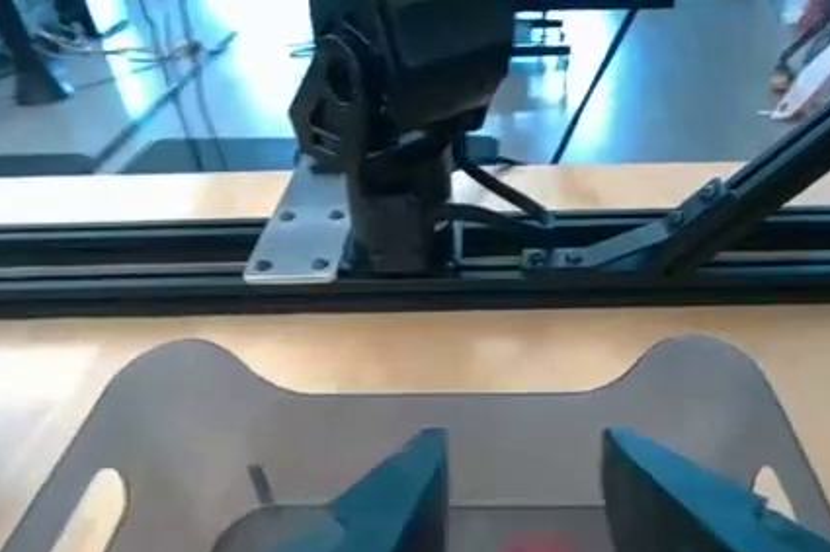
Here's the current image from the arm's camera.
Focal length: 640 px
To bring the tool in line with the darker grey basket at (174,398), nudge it left.
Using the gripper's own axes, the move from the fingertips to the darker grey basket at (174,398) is 104 mm left, 25 mm down and 87 mm forward.
